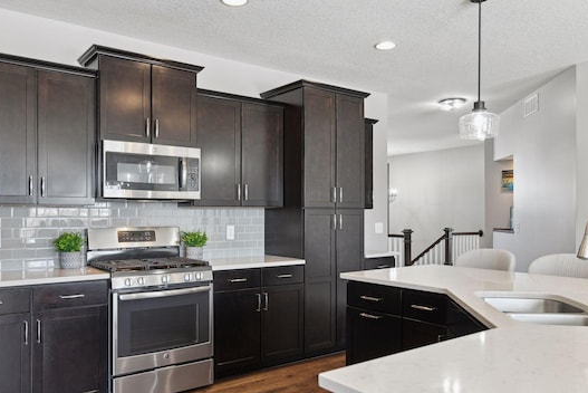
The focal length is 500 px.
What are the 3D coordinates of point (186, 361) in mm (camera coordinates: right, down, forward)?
(-766, 1177, 3505)

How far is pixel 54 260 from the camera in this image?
3538 mm

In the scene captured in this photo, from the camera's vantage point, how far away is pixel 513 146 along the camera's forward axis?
674cm

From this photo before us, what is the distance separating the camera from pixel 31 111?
323cm

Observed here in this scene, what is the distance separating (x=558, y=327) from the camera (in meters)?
1.74

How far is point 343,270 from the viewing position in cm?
462

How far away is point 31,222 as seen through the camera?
347 centimetres

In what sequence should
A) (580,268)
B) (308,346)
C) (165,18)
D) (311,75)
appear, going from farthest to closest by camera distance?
(311,75) → (308,346) → (165,18) → (580,268)

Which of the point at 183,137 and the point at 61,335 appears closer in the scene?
the point at 61,335

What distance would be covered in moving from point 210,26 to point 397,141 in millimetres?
6452

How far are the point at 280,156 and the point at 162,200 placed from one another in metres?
1.24

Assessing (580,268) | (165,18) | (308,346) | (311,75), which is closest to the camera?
(580,268)

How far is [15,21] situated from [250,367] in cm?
309

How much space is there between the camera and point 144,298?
3.31 metres

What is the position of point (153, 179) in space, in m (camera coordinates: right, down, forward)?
(-1.04, -0.13, 3.67)

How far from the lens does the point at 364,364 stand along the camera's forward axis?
4.36 ft

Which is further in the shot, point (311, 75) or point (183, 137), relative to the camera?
point (311, 75)

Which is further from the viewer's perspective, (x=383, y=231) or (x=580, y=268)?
(x=383, y=231)

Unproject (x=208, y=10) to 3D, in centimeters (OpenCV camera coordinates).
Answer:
(-60, -129, 348)

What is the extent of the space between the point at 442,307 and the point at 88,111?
2635mm

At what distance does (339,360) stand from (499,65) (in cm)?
311

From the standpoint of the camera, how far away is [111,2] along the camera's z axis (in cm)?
332

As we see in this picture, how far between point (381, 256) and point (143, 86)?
9.55 ft
